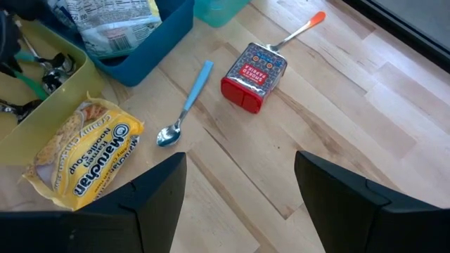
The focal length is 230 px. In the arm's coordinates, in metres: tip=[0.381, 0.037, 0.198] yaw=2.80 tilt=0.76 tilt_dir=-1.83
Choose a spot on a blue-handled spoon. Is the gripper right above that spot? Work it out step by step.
Blue-handled spoon: pixel (169, 134)
Where the gripper would land: (245, 199)
Gap right in the picture ≈ -0.102 m
Gap up in the picture ≈ 0.086 m
Picture right, in the arm's axes = (cos(yaw), sin(yaw)) = (cos(2.80), sin(2.80)) = (-0.942, 0.335)
Picture up, in the arm's axes = (-sin(yaw), cos(yaw)) = (-0.335, -0.942)
Move = gap right · picture right + gap up · picture up = -0.102 · (-0.942, 0.335) + 0.086 · (-0.335, -0.942) = (0.067, -0.115) m
Goal = tip + move = (0.381, 0.037) + (0.067, -0.115) = (0.448, -0.078) m
Distance to move = √(0.067² + (-0.115)²) = 0.133 m
Lined up (within 0.02 m)? 0.133 ≥ 0.02, so no
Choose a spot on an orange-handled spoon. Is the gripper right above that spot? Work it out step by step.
Orange-handled spoon: pixel (318, 18)
Where the gripper would land: (245, 199)
Gap right in the picture ≈ 0.144 m
Gap up in the picture ≈ 0.311 m
Picture right, in the arm's axes = (cos(yaw), sin(yaw)) = (cos(2.80), sin(2.80)) = (-0.942, 0.335)
Picture up, in the arm's axes = (-sin(yaw), cos(yaw)) = (-0.335, -0.942)
Move = gap right · picture right + gap up · picture up = 0.144 · (-0.942, 0.335) + 0.311 · (-0.335, -0.942) = (-0.240, -0.245) m
Goal = tip + move = (0.381, 0.037) + (-0.240, -0.245) = (0.141, -0.208) m
Distance to move = √((-0.240)² + (-0.245)²) = 0.343 m
Lined up (within 0.02 m)? 0.343 ≥ 0.02, so no
